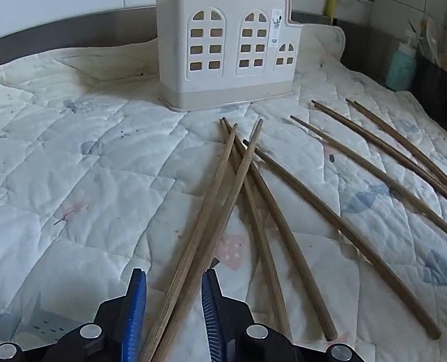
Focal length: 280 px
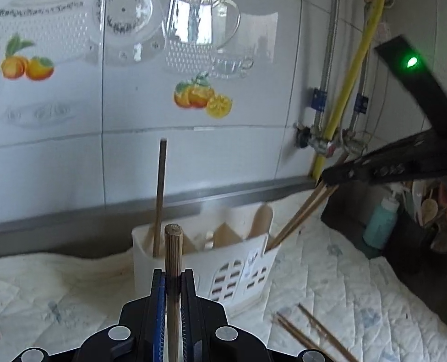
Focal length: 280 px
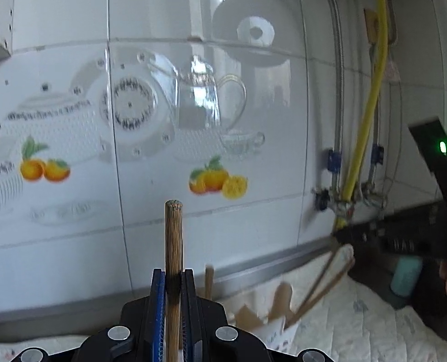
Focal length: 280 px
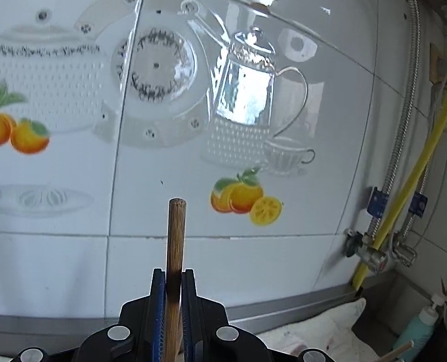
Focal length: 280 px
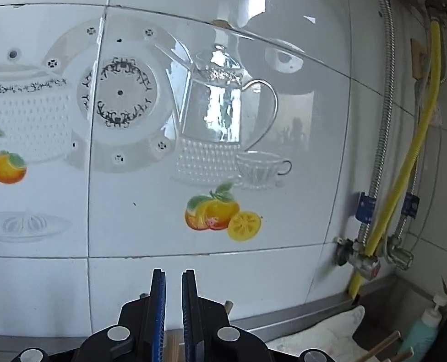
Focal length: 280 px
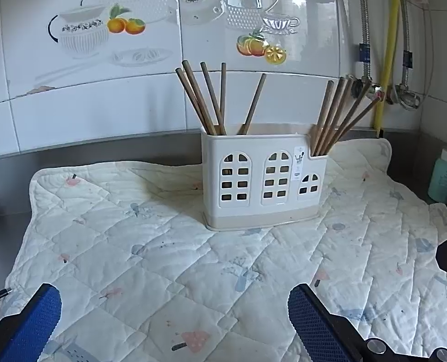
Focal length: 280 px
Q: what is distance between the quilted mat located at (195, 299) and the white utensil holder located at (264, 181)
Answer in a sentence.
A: In the real scene, the quilted mat located at (195, 299) and the white utensil holder located at (264, 181) are separated by 0.192 meters, point to point.
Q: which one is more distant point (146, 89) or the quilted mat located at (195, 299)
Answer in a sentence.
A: Ranking point (146, 89) and the quilted mat located at (195, 299) by depth, the farther comes out as point (146, 89).
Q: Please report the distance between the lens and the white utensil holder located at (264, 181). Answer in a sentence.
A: The estimated depth of the white utensil holder located at (264, 181) from the camera is 0.399 meters.
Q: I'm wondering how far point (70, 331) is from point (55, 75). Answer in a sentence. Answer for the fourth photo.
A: Between point (55, 75) and point (70, 331), the distance is 0.260 meters.
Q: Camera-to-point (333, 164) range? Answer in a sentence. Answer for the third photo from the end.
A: The camera sees point (333, 164) at a depth of 0.364 meters.
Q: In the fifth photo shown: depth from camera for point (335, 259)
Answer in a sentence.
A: Point (335, 259) appears at a camera distance of 0.434 meters.
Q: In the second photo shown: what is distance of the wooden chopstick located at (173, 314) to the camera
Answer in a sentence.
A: Seen from the camera, the wooden chopstick located at (173, 314) lies at a depth of 0.112 meters.
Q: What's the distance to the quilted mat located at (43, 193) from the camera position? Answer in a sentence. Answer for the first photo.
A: The camera is separated from the quilted mat located at (43, 193) by 0.194 meters.
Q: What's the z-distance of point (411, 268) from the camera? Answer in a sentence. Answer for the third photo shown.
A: Seen from the camera, point (411, 268) lies at a depth of 0.524 meters.
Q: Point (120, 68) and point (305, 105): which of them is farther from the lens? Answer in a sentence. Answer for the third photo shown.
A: As for point (120, 68) and point (305, 105), the farther away is point (305, 105).
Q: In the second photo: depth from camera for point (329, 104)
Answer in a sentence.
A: Point (329, 104) appears at a camera distance of 0.567 meters.
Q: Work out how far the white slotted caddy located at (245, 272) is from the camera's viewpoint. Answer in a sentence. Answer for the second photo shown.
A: The distance between the camera and the white slotted caddy located at (245, 272) comes out to 0.341 meters.
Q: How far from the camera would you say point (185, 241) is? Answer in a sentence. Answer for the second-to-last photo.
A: The camera sees point (185, 241) at a depth of 0.298 meters.
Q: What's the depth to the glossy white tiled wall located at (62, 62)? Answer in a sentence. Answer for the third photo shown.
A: The distance between the camera and the glossy white tiled wall located at (62, 62) comes out to 0.280 meters.
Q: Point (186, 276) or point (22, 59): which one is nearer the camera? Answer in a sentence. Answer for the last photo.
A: Of point (186, 276) and point (22, 59), the one in front from the camera's view is point (186, 276).
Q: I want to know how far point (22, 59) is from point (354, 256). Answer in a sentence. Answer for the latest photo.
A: Between point (22, 59) and point (354, 256), the distance is 0.630 meters.
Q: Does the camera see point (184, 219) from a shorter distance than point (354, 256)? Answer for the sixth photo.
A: No
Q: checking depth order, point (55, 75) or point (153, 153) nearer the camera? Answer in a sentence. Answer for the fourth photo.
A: Point (55, 75) and point (153, 153) differ in depth, and the closer of them is point (55, 75).
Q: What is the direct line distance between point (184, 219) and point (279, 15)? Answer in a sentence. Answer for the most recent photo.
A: Going straight from point (184, 219) to point (279, 15) covers 0.421 meters.
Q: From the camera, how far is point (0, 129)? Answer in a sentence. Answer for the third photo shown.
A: The distance between the lens and point (0, 129) is 0.256 meters.
